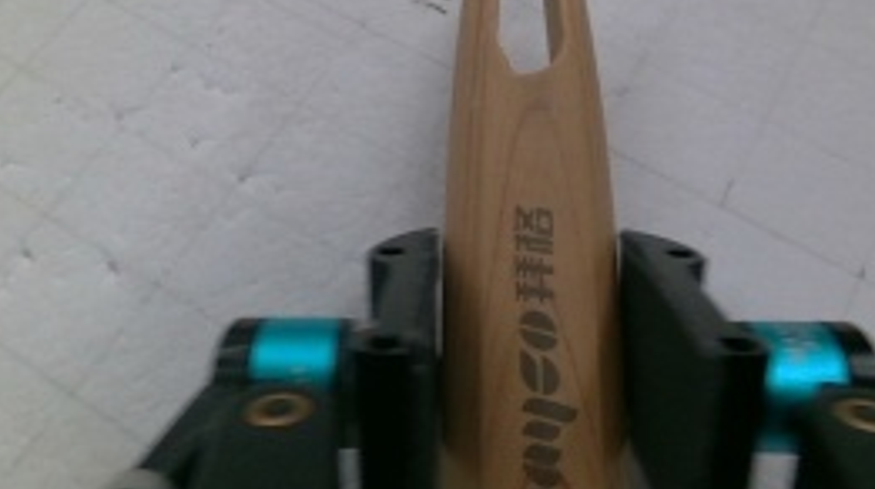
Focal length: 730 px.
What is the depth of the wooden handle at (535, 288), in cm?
8.1
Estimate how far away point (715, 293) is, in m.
0.115
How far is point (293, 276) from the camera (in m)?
0.116
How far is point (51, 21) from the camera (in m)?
0.134
